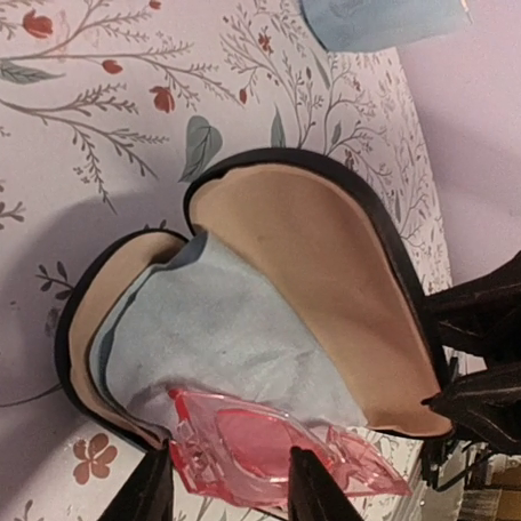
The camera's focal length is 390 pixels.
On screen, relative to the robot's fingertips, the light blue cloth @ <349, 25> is higher.
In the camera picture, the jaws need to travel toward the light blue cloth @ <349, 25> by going up.
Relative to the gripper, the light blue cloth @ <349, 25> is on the right.
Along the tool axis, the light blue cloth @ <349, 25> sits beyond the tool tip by 21 cm.
